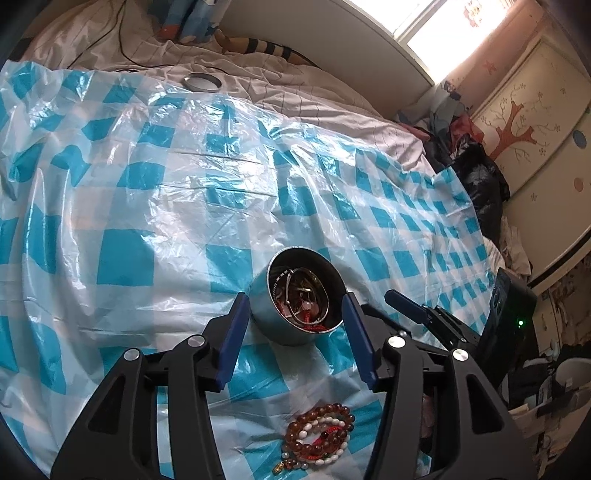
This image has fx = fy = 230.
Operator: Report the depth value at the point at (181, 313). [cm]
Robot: 17.2
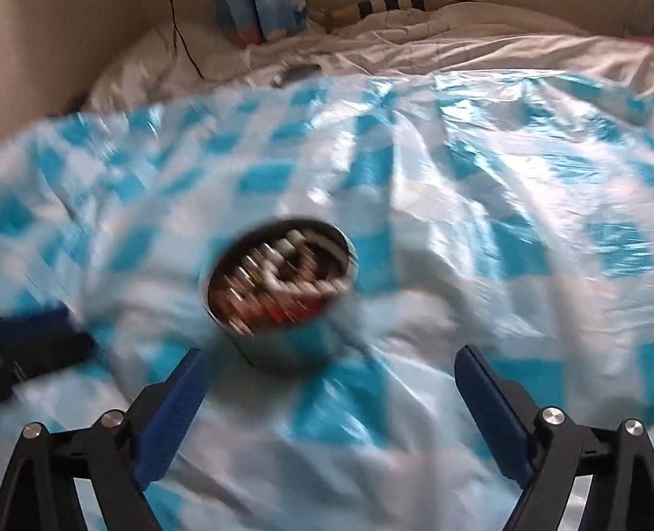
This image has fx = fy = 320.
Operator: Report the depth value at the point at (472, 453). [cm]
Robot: 13.5
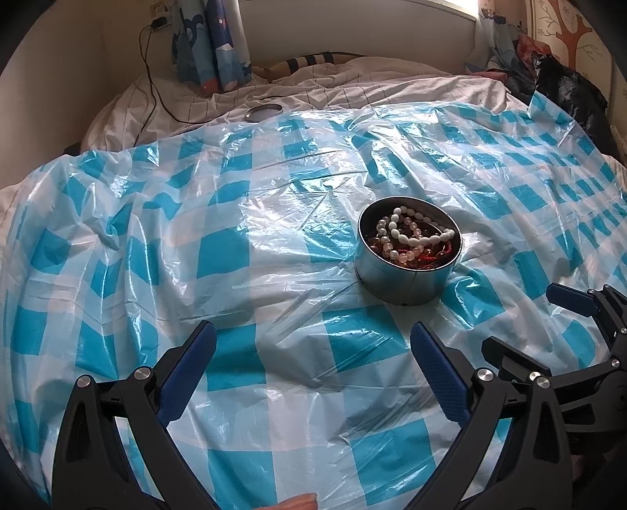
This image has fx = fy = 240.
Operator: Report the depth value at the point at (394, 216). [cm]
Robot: 22.3
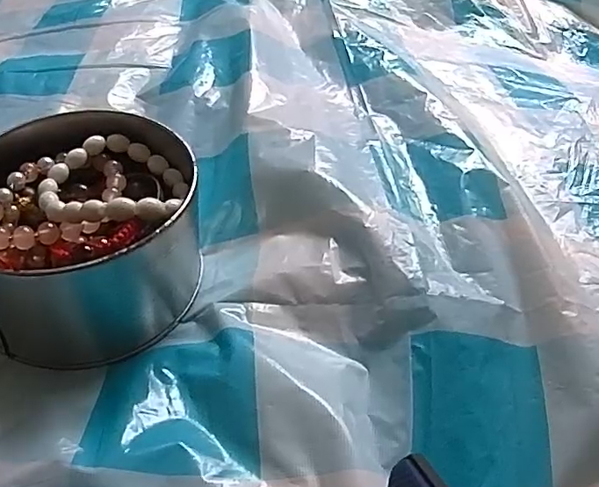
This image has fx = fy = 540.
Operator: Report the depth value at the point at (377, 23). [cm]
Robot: 35.2
